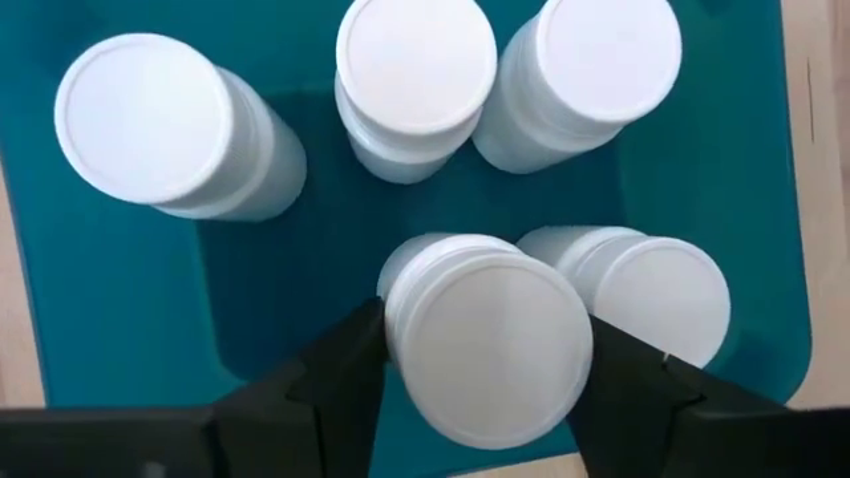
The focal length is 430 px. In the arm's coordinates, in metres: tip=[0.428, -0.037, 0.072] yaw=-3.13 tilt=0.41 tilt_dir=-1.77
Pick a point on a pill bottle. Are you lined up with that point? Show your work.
Pill bottle: pixel (490, 348)
Going straight down, the gripper lands at: (468, 318)
Gap right in the picture ≈ -0.001 m
Gap up in the picture ≈ -0.002 m
Picture right, in the arm's axes = (cos(yaw), sin(yaw)) = (cos(-3.13), sin(-3.13)) = (-1.000, -0.012)
Picture up, in the arm's axes = (-sin(yaw), cos(yaw)) = (0.012, -1.000)
Move = gap right × picture right + gap up × picture up = -0.001 × (-1.000, -0.012) + (-0.002) × (0.012, -1.000) = (0.001, 0.002) m
Target = tip + move = (0.428, -0.037) + (0.001, 0.002) = (0.429, -0.035) m
Distance to move = √(0.001² + 0.002²) = 0.002 m
Lined up (within 0.02 m)? 0.002 < 0.02, so yes
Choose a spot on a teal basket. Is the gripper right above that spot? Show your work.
Teal basket: pixel (120, 292)
Going straight down, the gripper lands at: (468, 318)
Gap right in the picture ≈ -0.093 m
Gap up in the picture ≈ 0.007 m
Picture right, in the arm's axes = (cos(yaw), sin(yaw)) = (cos(-3.13), sin(-3.13)) = (-1.000, -0.012)
Picture up, in the arm's axes = (-sin(yaw), cos(yaw)) = (0.012, -1.000)
Move = gap right × picture right + gap up × picture up = -0.093 × (-1.000, -0.012) + 0.007 × (0.012, -1.000) = (0.093, -0.006) m
Target = tip + move = (0.428, -0.037) + (0.093, -0.006) = (0.521, -0.043) m
Distance to move = √(0.093² + (-0.006)²) = 0.093 m
Lined up (within 0.02 m)? 0.093 ≥ 0.02, so no
